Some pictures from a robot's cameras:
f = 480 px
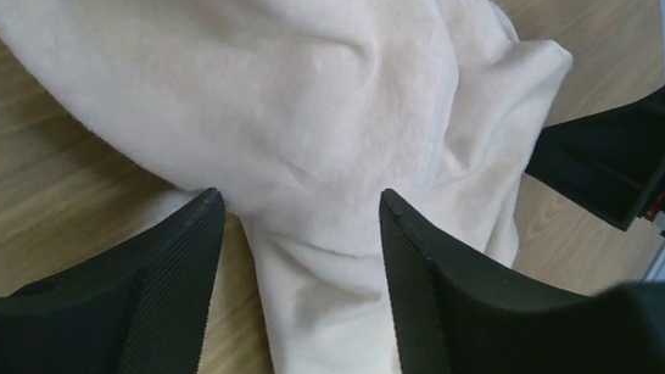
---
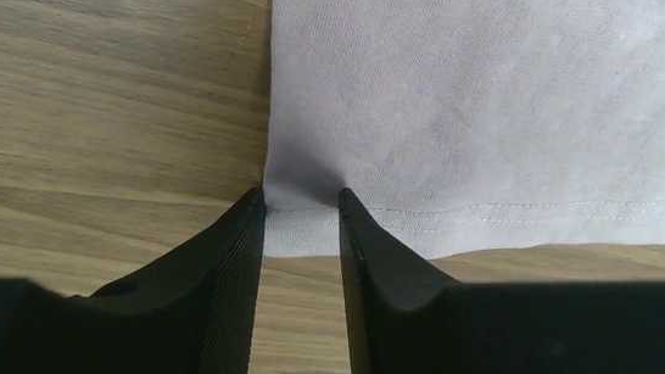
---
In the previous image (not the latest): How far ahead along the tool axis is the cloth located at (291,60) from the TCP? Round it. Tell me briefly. Approximately 5 centimetres.
